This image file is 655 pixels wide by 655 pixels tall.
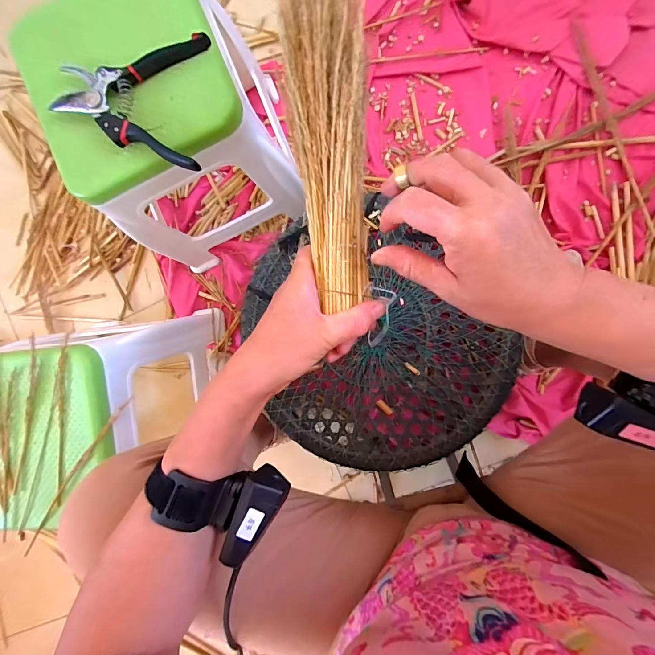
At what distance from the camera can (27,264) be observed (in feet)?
2.578

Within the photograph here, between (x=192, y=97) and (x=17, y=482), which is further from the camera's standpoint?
(x=17, y=482)

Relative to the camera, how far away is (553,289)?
20.4 centimetres

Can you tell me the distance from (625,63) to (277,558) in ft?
3.045

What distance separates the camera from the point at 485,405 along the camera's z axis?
43.7 cm

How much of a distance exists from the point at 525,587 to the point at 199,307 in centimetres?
68.2

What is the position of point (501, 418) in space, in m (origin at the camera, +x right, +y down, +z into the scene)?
(0.330, 0.172, 0.648)

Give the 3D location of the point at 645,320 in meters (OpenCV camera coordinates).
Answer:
(0.180, -0.004, 0.193)

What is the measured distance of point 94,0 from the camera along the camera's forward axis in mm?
364

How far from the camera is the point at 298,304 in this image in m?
0.244

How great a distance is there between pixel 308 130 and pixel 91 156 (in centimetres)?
31.1

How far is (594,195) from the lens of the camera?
613mm

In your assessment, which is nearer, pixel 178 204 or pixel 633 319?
pixel 633 319

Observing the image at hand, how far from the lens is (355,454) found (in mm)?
464

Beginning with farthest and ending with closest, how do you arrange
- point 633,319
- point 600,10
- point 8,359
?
point 600,10, point 8,359, point 633,319

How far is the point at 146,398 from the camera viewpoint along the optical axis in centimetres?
81.5

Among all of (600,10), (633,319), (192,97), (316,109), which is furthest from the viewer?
(600,10)

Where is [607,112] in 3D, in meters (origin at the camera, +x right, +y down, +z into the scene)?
(0.502, -0.385, 0.606)

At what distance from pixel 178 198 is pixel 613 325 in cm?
77.6

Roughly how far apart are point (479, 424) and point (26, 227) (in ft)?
3.363

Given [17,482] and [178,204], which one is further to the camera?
[178,204]

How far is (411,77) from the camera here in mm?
656

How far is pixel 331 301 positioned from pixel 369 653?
240 millimetres
